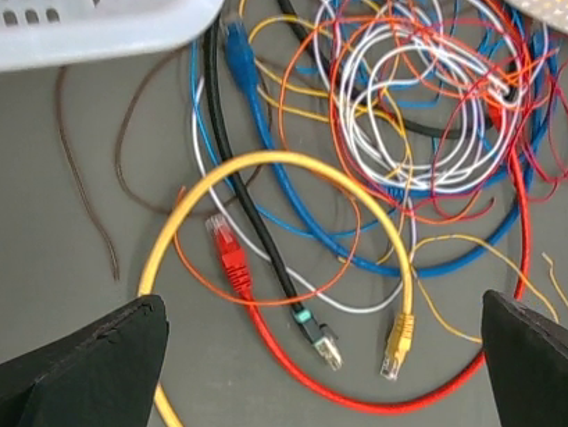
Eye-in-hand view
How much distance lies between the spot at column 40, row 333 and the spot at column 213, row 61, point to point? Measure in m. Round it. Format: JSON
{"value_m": 0.17}
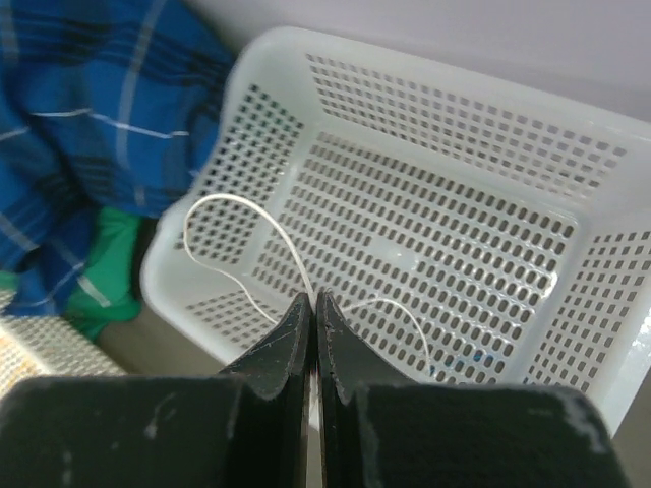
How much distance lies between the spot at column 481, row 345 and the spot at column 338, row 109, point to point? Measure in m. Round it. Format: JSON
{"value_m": 0.25}
